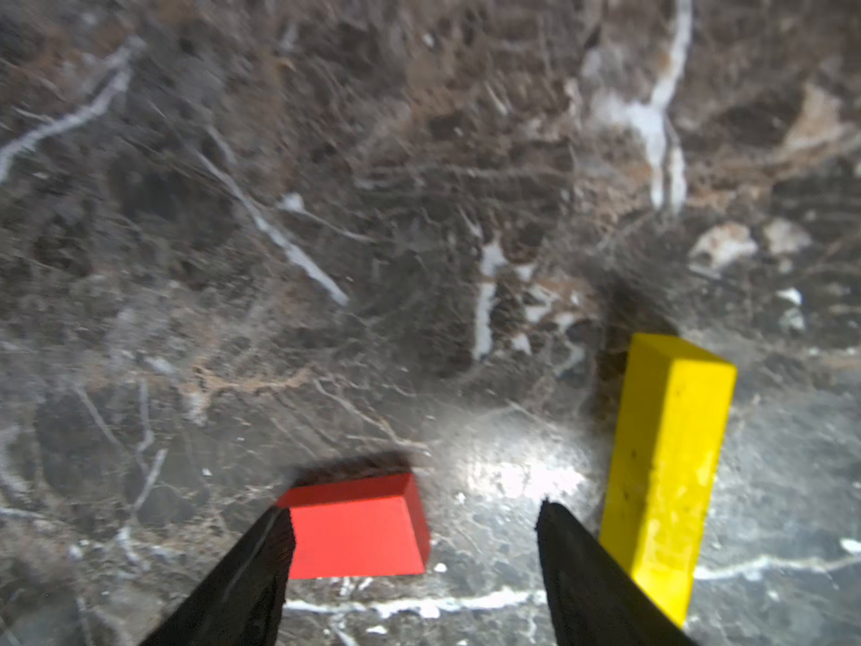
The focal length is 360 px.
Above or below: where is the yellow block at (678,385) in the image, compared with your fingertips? above
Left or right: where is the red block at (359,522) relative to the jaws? left
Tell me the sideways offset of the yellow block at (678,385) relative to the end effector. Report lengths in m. right: 0.065 meters
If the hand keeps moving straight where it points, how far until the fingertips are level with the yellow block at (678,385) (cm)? 0.8 centimeters
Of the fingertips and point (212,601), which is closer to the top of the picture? the fingertips
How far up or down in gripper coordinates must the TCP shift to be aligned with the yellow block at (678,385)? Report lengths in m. up: 0.035 meters
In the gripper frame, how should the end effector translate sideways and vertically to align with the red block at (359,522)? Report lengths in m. left: 0.019 meters, down: 0.037 meters
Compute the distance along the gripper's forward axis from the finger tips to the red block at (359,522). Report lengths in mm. 25 millimeters
